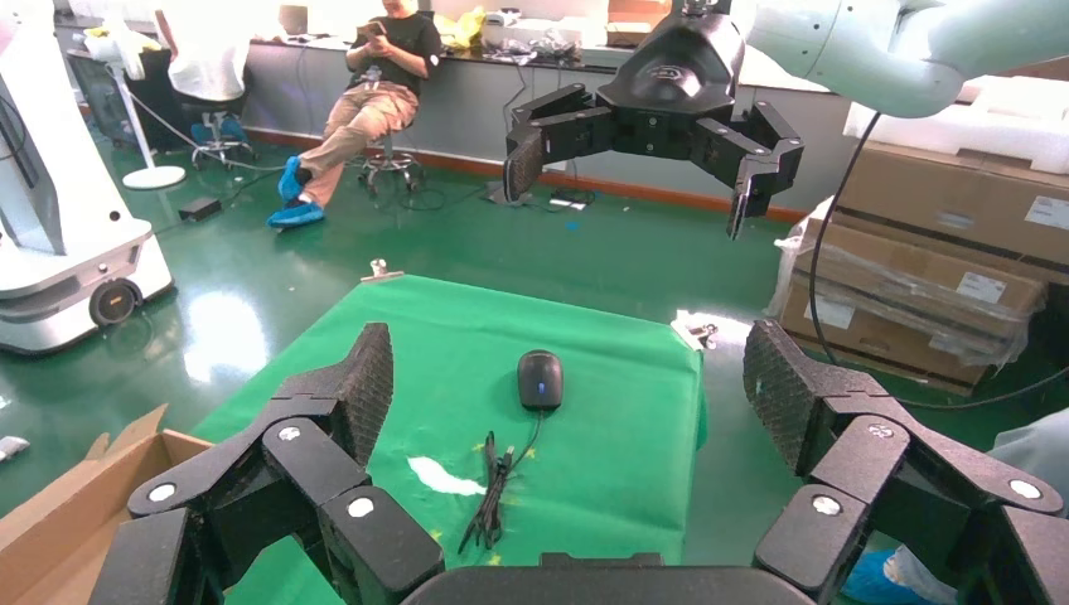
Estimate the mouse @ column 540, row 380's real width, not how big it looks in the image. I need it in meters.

The mouse @ column 540, row 380: about 0.058m.

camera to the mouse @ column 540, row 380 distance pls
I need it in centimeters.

70.2cm from the camera.

